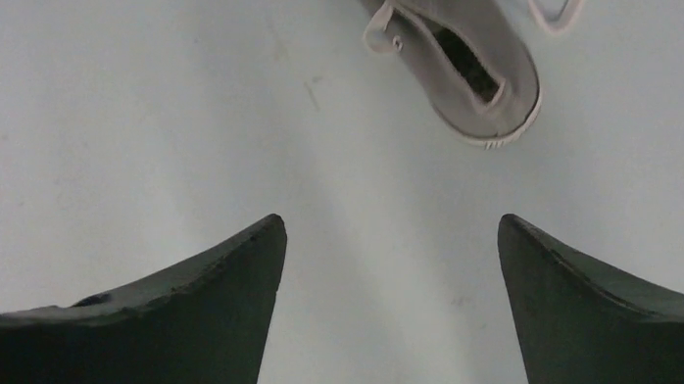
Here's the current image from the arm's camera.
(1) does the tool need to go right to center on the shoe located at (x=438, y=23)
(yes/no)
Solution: Yes.
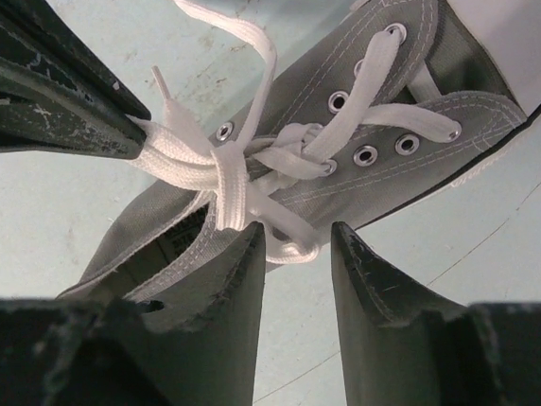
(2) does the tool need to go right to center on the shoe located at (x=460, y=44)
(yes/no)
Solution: Yes.
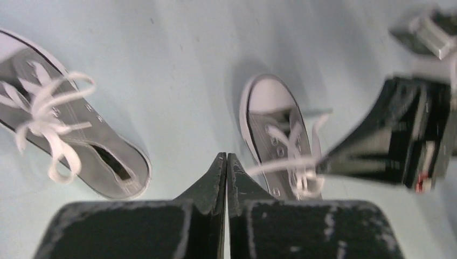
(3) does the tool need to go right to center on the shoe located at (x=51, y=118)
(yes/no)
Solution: No.
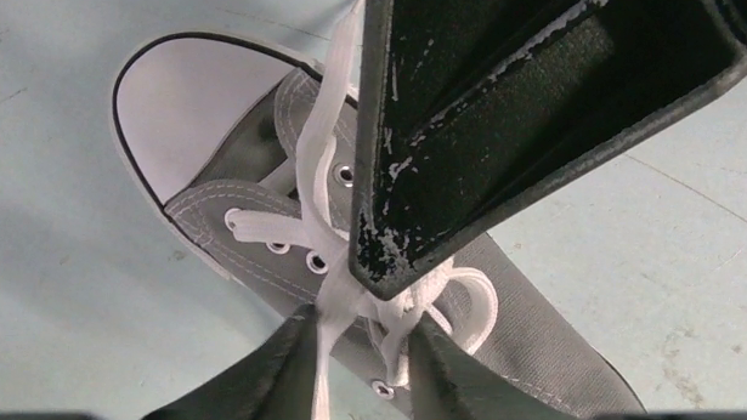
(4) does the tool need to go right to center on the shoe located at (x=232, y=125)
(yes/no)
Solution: No.
